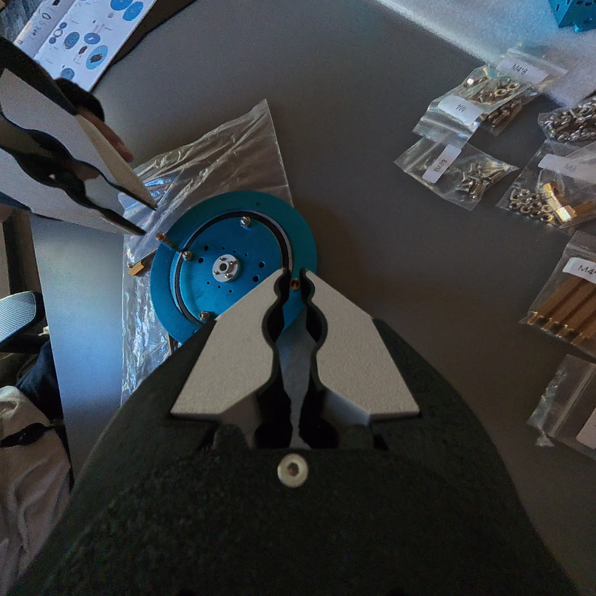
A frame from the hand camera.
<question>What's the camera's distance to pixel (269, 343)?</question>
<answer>around 85 millimetres</answer>
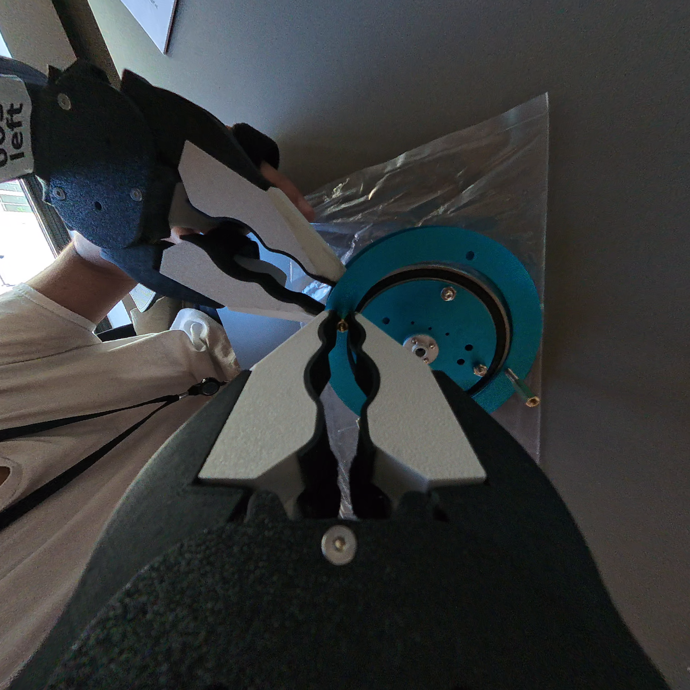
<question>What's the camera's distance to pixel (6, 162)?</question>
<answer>around 121 millimetres</answer>
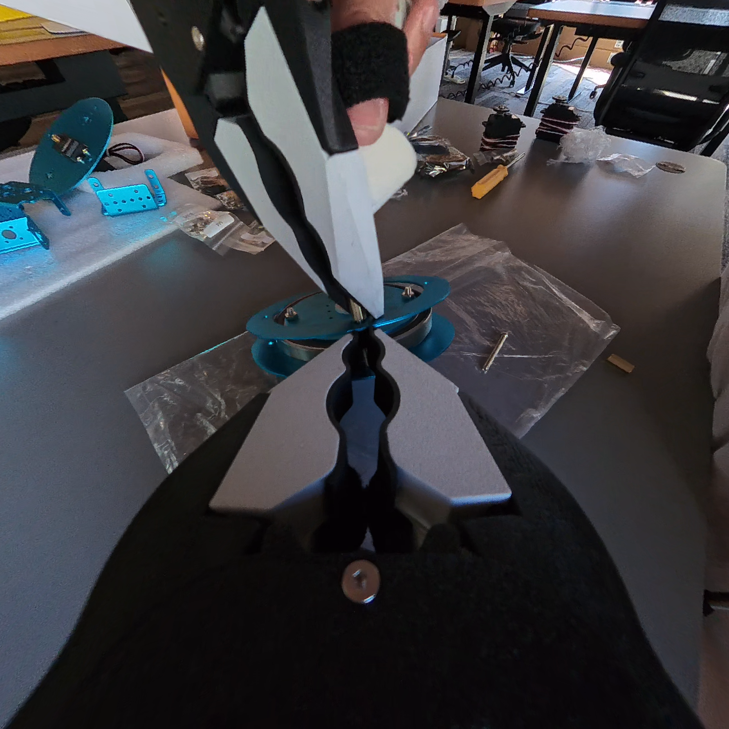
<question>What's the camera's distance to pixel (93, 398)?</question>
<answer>around 196 millimetres</answer>
